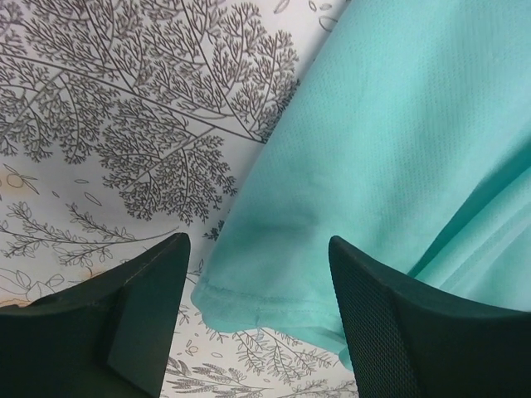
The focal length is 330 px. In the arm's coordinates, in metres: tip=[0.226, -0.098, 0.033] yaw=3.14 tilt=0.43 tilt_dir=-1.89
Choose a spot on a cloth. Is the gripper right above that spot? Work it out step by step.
Cloth: pixel (397, 152)
Going straight down, the gripper lands at: (252, 227)
Gap right in the image ≈ 0.070 m
Gap up in the image ≈ 0.034 m
Image right, in the arm's axes = (cos(yaw), sin(yaw)) = (cos(3.14), sin(3.14)) = (-1.000, 0.002)
Image up, in the arm's axes = (-sin(yaw), cos(yaw)) = (-0.002, -1.000)
Move = gap right * image right + gap up * image up = 0.070 * (-1.000, 0.002) + 0.034 * (-0.002, -1.000) = (-0.070, -0.034) m
Target = tip + move = (0.226, -0.098) + (-0.070, -0.034) = (0.156, -0.132) m
Length of the move = sqrt((-0.070)^2 + (-0.034)^2) = 0.078 m
Lined up (within 0.02 m)? 0.078 >= 0.02, so no
